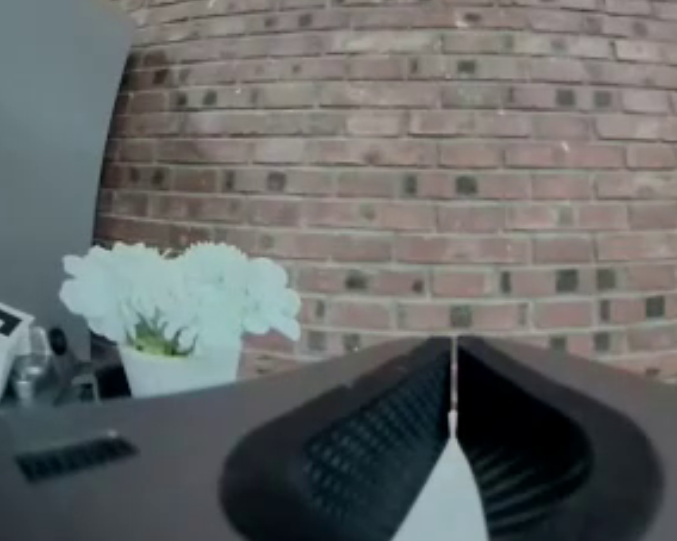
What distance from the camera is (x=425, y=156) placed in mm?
622

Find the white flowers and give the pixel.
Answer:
(177, 299)

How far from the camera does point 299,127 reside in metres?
0.692

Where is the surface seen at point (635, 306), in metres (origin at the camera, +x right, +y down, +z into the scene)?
(0.519, 0.103, 0.530)

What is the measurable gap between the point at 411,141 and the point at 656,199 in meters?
0.494

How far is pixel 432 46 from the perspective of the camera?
0.597 m

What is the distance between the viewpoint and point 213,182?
757 mm

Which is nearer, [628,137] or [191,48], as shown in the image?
[628,137]

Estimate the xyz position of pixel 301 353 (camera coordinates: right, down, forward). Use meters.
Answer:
(-0.070, 0.155, 0.725)

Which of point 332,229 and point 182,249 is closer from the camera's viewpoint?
point 332,229

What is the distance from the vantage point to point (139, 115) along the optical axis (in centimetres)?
81.3

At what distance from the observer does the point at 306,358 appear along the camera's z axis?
0.721 metres

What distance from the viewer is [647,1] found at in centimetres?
43.4

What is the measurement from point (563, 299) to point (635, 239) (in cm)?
17.9

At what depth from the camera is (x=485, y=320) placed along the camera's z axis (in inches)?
24.26

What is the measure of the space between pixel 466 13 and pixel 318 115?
1.231 ft

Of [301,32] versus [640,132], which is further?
[301,32]

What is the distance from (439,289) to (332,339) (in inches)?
8.53
